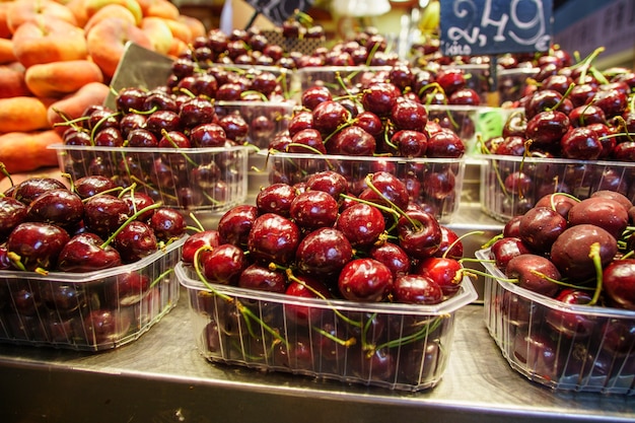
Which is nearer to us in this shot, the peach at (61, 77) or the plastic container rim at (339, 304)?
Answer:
The plastic container rim.
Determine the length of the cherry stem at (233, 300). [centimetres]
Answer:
6.7cm.
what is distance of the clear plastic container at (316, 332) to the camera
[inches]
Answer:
11.2in.
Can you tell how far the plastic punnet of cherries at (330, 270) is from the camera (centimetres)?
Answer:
28.1cm.
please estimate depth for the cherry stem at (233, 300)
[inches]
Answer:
11.4in.
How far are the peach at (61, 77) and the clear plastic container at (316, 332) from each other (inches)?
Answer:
15.7in.
